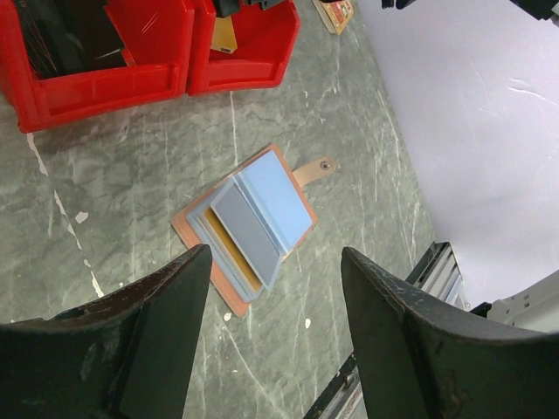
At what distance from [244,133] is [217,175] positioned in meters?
0.062

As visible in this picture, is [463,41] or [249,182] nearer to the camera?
[249,182]

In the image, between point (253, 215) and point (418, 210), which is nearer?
point (253, 215)

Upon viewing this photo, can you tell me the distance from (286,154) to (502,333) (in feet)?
1.145

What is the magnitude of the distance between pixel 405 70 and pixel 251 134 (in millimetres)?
444

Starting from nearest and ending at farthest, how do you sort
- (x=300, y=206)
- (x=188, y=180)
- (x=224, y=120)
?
(x=188, y=180)
(x=224, y=120)
(x=300, y=206)

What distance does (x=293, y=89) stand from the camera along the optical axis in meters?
0.433

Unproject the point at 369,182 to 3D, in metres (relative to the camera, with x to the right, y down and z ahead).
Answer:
(0.139, -0.044, 0.527)

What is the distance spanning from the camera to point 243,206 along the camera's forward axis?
12.20 inches

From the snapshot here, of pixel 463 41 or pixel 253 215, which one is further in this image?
pixel 463 41

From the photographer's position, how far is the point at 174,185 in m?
0.286

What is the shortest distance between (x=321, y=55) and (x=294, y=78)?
9.3cm

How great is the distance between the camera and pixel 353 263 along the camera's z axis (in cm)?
12.9

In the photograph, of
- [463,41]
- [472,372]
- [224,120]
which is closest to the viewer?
[472,372]

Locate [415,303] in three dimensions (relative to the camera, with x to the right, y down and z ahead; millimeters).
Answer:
(36, 24, 89)

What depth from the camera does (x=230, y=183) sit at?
1.040 ft

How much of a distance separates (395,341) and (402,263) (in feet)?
1.648

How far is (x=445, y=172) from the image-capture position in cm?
67.6

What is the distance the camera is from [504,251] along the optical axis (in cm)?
66.4

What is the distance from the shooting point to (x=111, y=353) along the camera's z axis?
0.216ft

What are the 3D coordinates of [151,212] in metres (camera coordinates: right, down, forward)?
(-0.099, 0.001, 0.267)

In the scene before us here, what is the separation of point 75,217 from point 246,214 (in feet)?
0.443

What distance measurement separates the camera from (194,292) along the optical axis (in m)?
0.125
